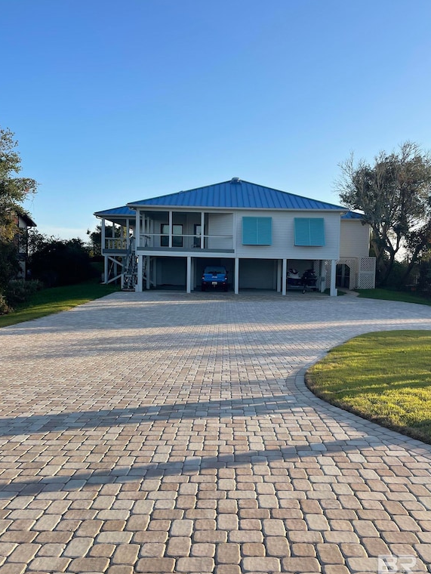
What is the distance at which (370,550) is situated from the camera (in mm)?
2751

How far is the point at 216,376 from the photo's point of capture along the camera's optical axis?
24.2 feet

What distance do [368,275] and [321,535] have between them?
1227 inches

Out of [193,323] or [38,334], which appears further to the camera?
[193,323]

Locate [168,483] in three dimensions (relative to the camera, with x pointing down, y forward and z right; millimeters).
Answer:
(1626, 3637, -386)

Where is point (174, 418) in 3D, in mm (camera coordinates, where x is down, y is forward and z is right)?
(1558, 5209, -481)

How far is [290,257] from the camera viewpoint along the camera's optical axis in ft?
85.1

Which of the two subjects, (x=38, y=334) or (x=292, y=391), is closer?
(x=292, y=391)

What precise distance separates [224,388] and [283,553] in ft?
12.9

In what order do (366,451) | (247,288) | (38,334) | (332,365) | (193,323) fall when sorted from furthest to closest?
(247,288) > (193,323) > (38,334) > (332,365) > (366,451)

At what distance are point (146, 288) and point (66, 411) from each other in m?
23.6

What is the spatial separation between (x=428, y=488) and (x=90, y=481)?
279cm

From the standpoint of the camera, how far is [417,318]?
16936 mm

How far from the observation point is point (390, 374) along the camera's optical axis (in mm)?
7082

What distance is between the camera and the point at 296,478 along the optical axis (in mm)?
3735

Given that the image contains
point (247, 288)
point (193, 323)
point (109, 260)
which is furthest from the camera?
point (109, 260)

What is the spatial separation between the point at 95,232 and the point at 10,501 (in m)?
43.1

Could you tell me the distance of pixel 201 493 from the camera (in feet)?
11.4

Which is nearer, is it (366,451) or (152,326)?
(366,451)

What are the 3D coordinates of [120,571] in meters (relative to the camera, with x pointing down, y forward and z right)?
(1.66, 2.58, -0.56)

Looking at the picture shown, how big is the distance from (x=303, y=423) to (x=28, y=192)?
18.8 meters

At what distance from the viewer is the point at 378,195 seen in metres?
32.9

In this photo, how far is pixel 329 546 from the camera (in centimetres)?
279
